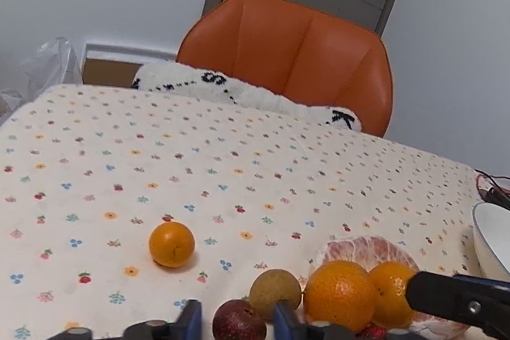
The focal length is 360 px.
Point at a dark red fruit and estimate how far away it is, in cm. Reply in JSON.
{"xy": [239, 326], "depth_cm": 15.7}
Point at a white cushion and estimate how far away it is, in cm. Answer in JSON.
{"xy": [244, 90], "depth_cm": 69.3}
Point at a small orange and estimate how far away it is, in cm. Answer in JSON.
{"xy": [171, 244], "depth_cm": 19.0}
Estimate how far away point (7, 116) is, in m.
1.19
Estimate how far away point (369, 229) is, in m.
0.29
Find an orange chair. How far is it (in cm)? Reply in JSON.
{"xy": [292, 57], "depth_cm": 76.1}
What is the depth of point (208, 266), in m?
0.21
